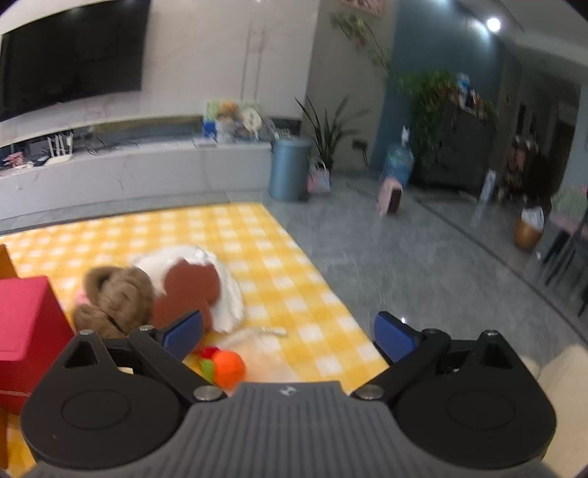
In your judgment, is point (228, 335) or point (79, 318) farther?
point (228, 335)

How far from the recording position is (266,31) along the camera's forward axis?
1.490 m

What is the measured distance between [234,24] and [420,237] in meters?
1.898

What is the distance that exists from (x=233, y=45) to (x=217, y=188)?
103.2 centimetres

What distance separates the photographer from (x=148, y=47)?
1263 millimetres

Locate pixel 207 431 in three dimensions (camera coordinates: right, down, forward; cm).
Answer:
(-1.6, 3.6, 4.4)

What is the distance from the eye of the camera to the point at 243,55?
5.075 feet

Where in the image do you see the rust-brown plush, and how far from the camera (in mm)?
(187, 287), 325 mm

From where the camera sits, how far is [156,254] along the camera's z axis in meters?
0.446

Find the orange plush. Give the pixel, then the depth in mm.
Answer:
[226, 368], 261 mm

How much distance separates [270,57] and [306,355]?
1.978 meters

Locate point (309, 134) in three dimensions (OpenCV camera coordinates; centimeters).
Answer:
(16.5, -92.3, 209.0)

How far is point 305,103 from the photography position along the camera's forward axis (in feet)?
6.321

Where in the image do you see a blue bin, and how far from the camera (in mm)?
(289, 169), 1677 mm

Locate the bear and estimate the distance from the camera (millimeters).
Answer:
(121,294), 287 millimeters

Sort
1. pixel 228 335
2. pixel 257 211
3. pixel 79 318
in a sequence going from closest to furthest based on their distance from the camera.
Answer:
pixel 79 318
pixel 228 335
pixel 257 211

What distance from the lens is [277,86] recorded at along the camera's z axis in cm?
176.9

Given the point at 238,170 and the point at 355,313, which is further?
the point at 238,170

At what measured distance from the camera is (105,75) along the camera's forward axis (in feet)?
3.855

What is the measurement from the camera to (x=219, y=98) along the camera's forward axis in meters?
1.670

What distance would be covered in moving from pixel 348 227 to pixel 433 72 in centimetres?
208.8
